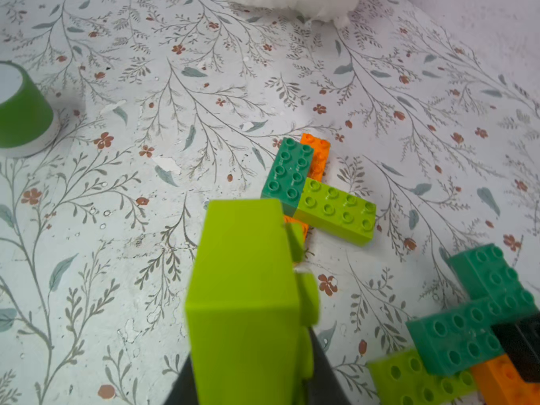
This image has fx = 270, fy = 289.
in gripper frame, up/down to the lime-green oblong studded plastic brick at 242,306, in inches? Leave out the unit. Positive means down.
-1.7
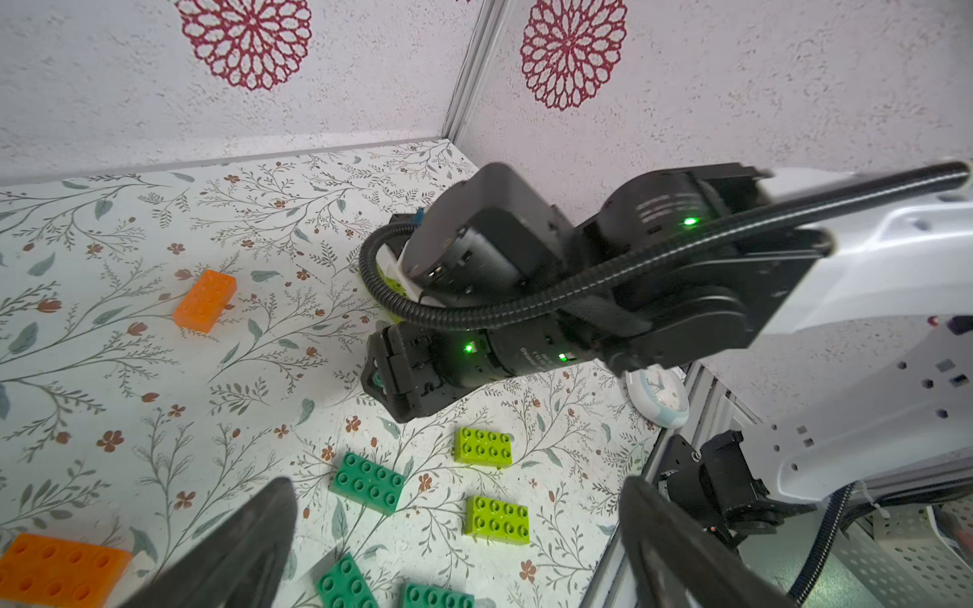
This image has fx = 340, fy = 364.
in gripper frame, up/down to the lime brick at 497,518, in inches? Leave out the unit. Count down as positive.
+10.0
